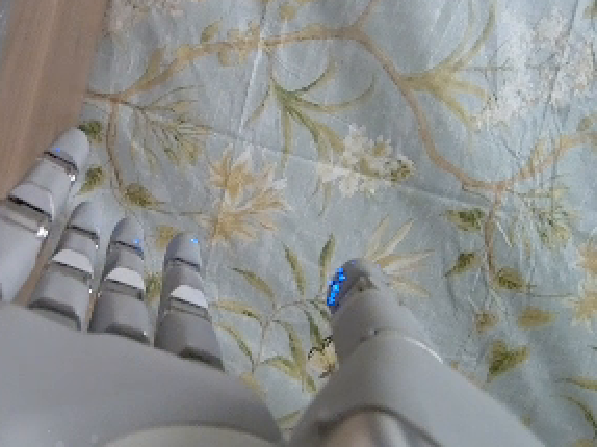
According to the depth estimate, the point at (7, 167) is 279mm from the camera.
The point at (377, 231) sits 592mm from the camera.
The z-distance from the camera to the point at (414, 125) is 575mm.
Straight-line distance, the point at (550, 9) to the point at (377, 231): 282mm.
